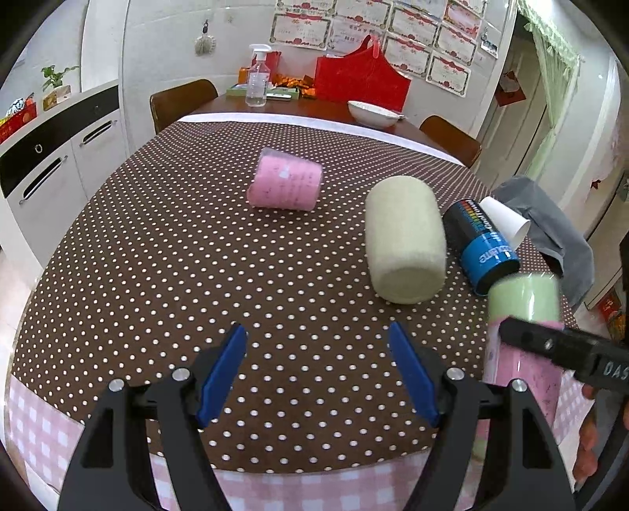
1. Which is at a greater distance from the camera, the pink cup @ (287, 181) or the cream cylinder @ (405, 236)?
pink cup
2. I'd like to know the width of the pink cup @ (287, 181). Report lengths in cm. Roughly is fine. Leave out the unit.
7
